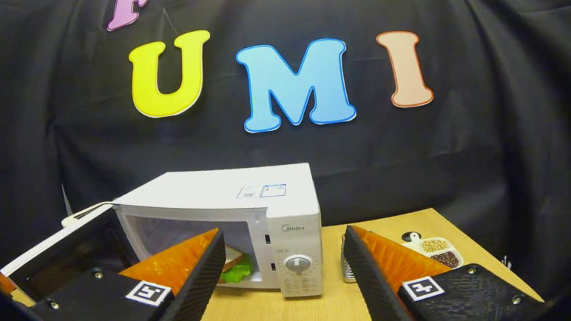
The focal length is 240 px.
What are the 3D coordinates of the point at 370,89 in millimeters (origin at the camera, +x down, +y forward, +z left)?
(-241, 661, -261)

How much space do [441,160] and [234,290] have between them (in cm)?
74.6

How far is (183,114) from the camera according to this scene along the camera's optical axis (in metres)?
0.687

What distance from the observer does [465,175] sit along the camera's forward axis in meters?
0.680

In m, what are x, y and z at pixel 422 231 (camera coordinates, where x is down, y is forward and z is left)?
(0.244, 0.576, -0.390)

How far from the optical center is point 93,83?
0.675 metres

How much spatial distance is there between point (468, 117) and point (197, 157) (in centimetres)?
93.9

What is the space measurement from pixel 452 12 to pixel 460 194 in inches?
31.15

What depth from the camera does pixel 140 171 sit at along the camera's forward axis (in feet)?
2.387

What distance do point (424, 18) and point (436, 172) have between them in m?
0.632

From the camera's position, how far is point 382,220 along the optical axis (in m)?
0.701

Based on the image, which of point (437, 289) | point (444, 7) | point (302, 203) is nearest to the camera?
point (437, 289)

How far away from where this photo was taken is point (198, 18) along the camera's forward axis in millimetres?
626

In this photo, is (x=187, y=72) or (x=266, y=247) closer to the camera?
(x=266, y=247)

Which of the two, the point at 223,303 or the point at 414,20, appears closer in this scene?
the point at 223,303

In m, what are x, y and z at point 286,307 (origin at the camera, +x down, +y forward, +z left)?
(0.318, 0.370, -0.003)

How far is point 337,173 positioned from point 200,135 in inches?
17.36

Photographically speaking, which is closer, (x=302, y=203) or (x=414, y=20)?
(x=302, y=203)

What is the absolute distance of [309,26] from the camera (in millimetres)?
631

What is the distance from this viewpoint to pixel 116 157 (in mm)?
725

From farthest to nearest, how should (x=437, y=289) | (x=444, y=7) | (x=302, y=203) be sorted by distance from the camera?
(x=444, y=7), (x=302, y=203), (x=437, y=289)

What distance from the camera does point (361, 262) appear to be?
11.4 cm

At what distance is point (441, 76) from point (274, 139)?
624 mm
